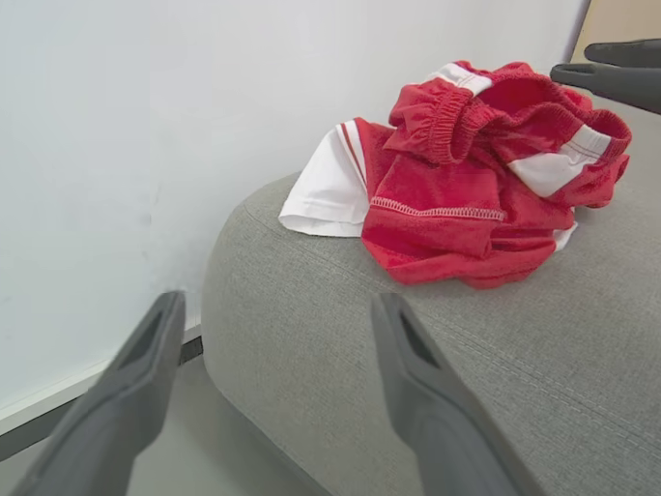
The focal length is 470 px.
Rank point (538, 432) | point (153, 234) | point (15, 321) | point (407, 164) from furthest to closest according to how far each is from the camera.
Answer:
point (153, 234)
point (15, 321)
point (407, 164)
point (538, 432)

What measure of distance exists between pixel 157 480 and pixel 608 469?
45.5cm

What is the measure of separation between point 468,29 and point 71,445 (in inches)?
40.40

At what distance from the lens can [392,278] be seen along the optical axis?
1.232ft

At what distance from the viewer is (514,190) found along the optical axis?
378mm

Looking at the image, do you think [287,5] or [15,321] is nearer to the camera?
[15,321]

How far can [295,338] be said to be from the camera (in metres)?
0.41

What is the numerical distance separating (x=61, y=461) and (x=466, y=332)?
313 millimetres

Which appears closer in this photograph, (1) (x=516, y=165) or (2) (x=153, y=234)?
(1) (x=516, y=165)

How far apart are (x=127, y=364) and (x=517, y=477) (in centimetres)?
6.9

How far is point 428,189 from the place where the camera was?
36.7 cm

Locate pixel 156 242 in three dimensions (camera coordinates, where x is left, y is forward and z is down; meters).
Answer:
(0.215, 0.563, -0.008)

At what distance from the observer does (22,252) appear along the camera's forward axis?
17.23 inches

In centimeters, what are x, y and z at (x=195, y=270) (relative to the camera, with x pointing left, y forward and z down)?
(18.5, 63.2, 3.0)

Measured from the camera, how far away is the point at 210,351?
0.50 meters

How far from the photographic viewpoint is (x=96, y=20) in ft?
1.38

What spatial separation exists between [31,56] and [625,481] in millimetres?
543

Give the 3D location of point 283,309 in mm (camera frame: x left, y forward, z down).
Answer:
(41, 413, 55)

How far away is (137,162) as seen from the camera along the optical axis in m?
0.51

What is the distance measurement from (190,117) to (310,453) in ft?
1.28

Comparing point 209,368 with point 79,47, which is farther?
point 209,368

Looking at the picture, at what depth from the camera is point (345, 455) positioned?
0.40 meters

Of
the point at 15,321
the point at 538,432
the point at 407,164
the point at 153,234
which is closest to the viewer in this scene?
the point at 538,432
